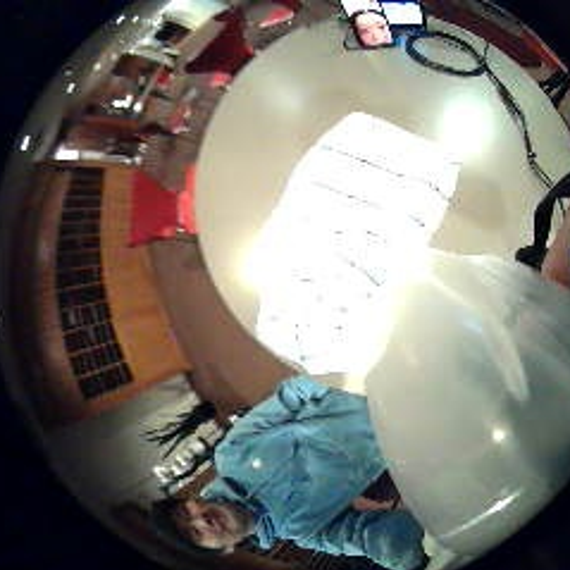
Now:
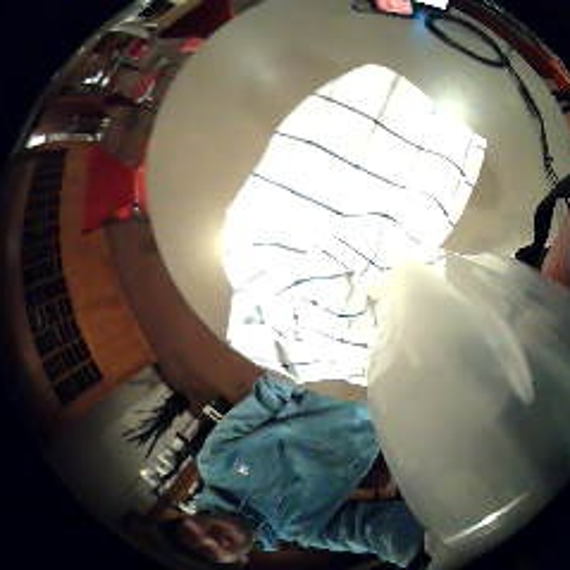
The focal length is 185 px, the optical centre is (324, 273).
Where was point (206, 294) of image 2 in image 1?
[242, 298]
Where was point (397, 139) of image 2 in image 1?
[381, 170]
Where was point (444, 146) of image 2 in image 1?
[422, 168]
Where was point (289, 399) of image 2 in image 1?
[309, 401]
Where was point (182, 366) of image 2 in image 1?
[214, 376]
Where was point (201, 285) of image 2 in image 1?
[239, 290]
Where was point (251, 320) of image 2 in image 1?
[276, 317]
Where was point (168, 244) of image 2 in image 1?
[213, 258]
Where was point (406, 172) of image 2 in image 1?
[390, 195]
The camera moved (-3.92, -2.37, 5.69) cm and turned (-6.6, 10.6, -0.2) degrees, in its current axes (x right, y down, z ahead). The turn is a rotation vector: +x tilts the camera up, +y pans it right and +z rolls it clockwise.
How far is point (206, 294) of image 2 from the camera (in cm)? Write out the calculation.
Match in image 1: (242, 298)
Lens distortion: too large to triangulate
Depth by eye ≈ 27.4 cm
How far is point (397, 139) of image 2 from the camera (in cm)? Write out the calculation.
Match in image 1: (381, 170)
Lens distortion: too large to triangulate
Depth by eye ≈ 15.9 cm
